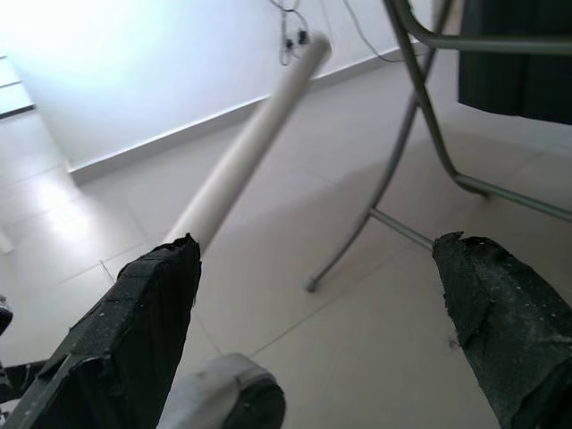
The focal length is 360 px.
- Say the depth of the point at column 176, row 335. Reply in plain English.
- The camera sees the point at column 176, row 335 at a depth of 3.2 inches.
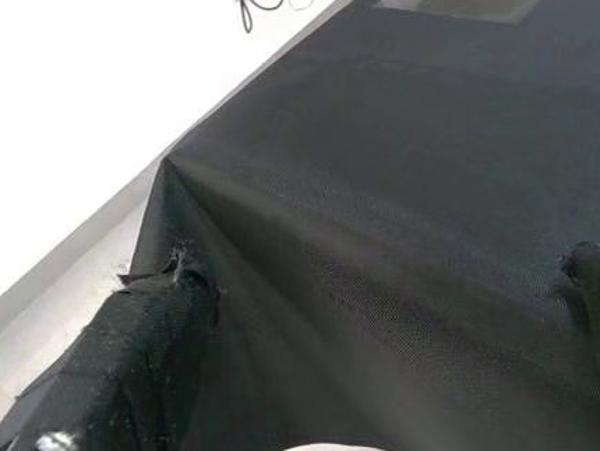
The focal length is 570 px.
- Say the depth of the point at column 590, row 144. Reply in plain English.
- The camera sees the point at column 590, row 144 at a depth of 5.6 inches.
